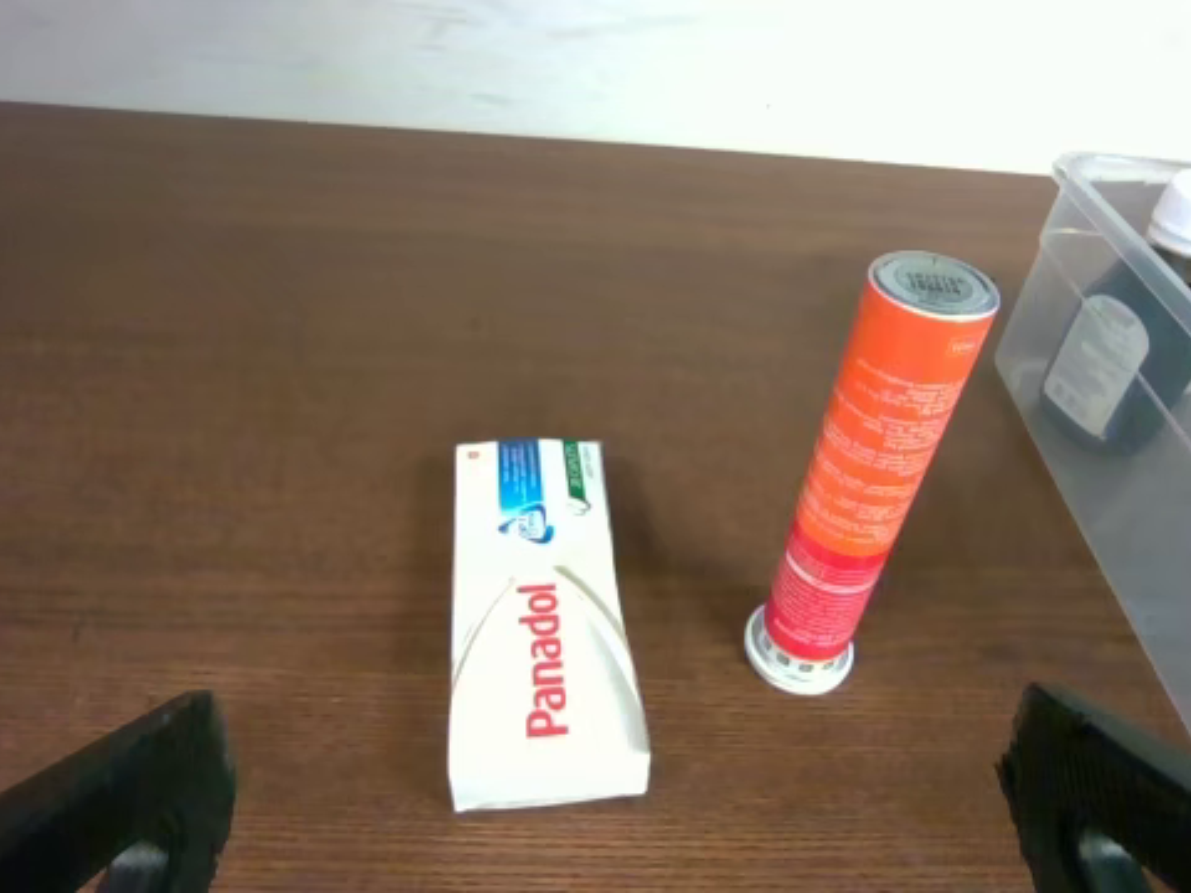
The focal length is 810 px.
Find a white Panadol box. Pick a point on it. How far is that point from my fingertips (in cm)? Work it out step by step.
Where the fingertips would meet: pixel (619, 733), depth ≈ 9.5 cm
White Panadol box: pixel (544, 698), depth ≈ 21.1 cm
Forward = object depth − fingertip depth = 21.1 − 9.5 = 11.6 cm
Right of the fingertips ≈ -2.1 cm
Down from the fingertips ≈ 3.2 cm
Distance = √(forward² + right² + down²) = √(11.6² + (-2.1)² + 3.2²) = 12.2 cm
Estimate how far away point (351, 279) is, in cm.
40.8
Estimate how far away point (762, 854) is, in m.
0.214
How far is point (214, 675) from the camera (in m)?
0.238
